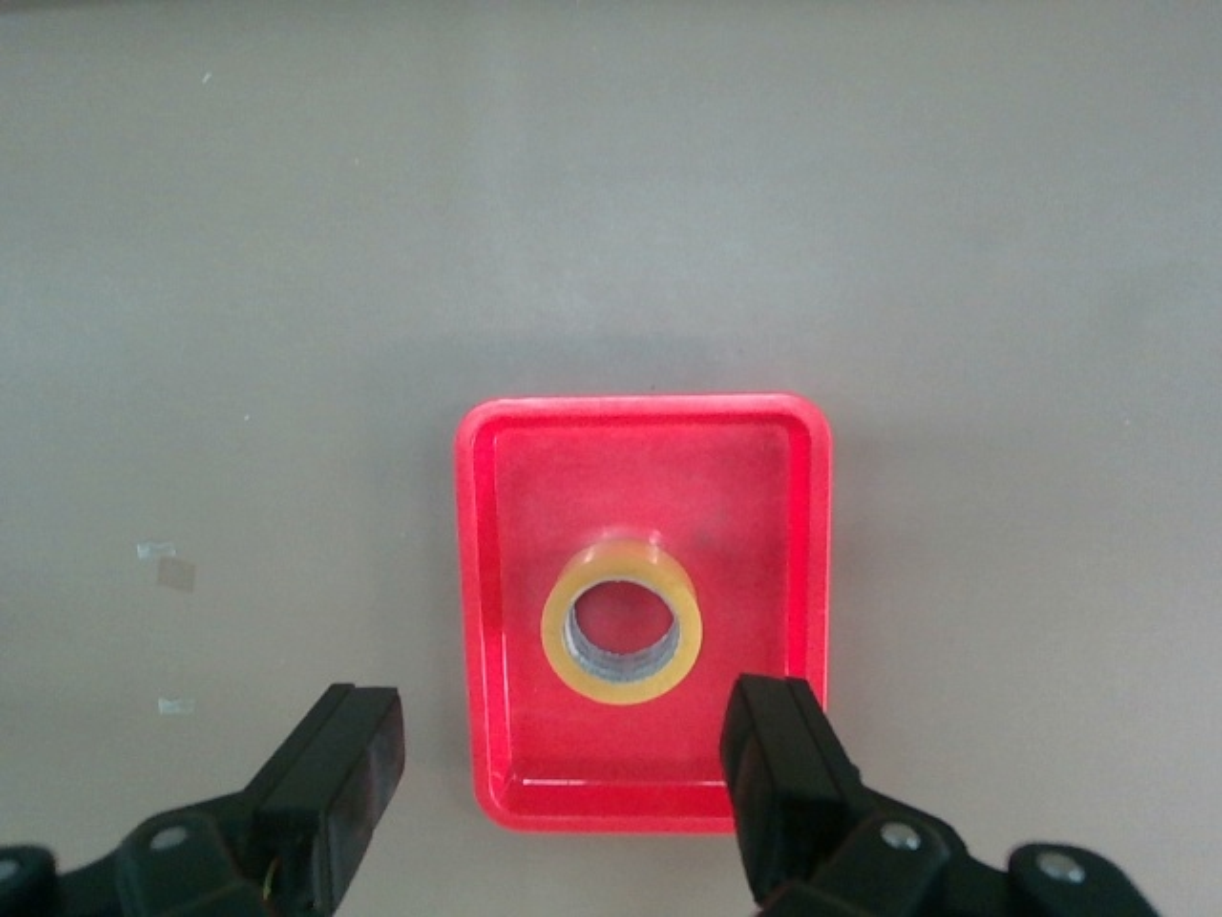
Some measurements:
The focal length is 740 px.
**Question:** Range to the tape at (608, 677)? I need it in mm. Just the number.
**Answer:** 534

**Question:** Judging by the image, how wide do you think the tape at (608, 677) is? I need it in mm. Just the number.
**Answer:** 113

